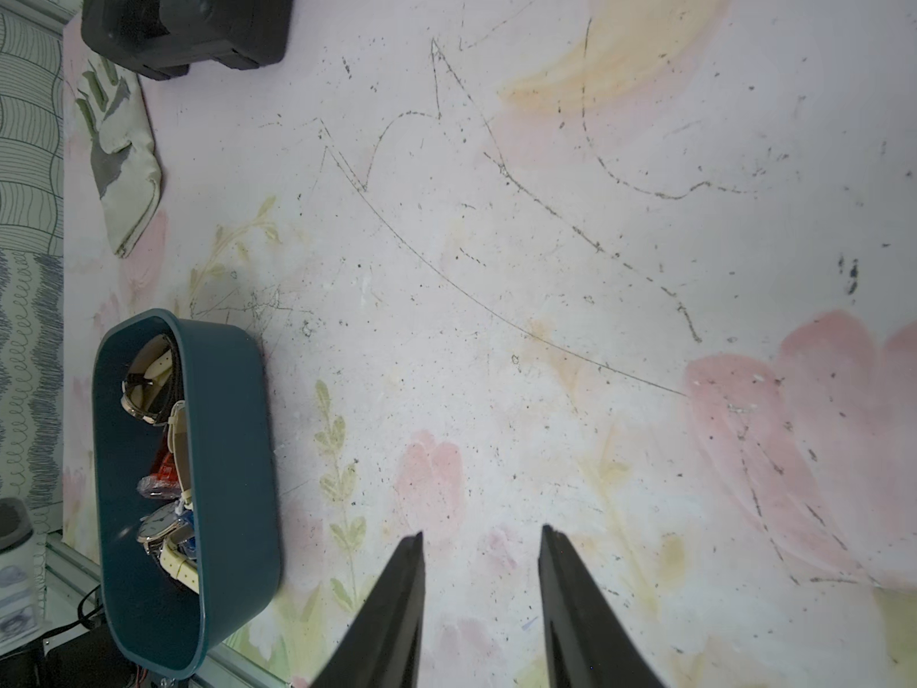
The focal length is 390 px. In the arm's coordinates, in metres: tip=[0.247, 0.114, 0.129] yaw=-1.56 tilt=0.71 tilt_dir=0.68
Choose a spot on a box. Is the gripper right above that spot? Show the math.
Box: pixel (232, 477)
Spot straight below the gripper: (586, 458)
Offset right in the picture ≈ -0.249 m
Offset up in the picture ≈ -0.033 m
Picture right, in the arm's axes = (cos(yaw), sin(yaw)) = (cos(-1.56), sin(-1.56)) = (0.011, -1.000)
Picture up, in the arm's axes = (-sin(yaw), cos(yaw)) = (1.000, 0.011)
Move = offset right × picture right + offset up × picture up = -0.249 × (0.011, -1.000) + (-0.033) × (1.000, 0.011) = (-0.036, 0.249) m
Goal = tip + move = (0.247, 0.114) + (-0.036, 0.249) = (0.211, 0.363) m
Length of the move = √((-0.036)² + 0.249²) = 0.252 m
Lined up (within 0.02 m)? 0.252 ≥ 0.02, so no
